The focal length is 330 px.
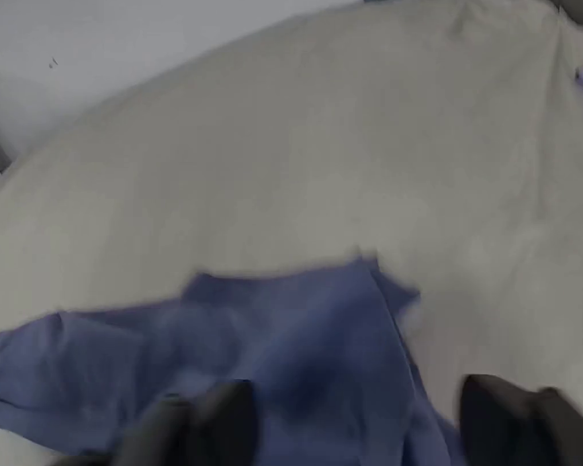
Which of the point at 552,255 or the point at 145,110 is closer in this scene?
the point at 552,255

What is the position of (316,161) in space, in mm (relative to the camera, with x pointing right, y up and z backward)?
(24, 75, -335)

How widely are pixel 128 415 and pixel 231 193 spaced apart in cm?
23.8

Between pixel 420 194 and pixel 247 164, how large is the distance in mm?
204

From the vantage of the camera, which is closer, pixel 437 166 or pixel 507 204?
pixel 507 204

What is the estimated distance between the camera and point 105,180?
1.658 feet

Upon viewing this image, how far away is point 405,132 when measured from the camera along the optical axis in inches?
12.46

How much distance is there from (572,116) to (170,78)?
930 mm

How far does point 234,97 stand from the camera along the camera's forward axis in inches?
20.75

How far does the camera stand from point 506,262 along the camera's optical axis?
19.5cm

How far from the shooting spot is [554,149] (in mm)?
233

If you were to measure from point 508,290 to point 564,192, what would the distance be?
0.11 meters

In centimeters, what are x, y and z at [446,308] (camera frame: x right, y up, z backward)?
(10.2, -5.1, -19.6)

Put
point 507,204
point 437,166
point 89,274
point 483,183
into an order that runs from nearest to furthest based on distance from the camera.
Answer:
point 507,204 → point 483,183 → point 437,166 → point 89,274

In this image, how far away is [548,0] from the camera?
15.57 inches

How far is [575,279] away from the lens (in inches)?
6.45

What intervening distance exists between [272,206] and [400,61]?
31.2 cm

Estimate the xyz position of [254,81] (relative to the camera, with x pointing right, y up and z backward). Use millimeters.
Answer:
(-75, 267, -545)

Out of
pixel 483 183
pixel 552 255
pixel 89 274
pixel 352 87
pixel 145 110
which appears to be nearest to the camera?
pixel 552 255

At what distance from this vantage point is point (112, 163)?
0.54 m

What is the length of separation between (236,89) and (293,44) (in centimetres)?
21.4

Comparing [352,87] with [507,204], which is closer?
[507,204]

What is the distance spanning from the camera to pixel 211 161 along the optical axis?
409 mm
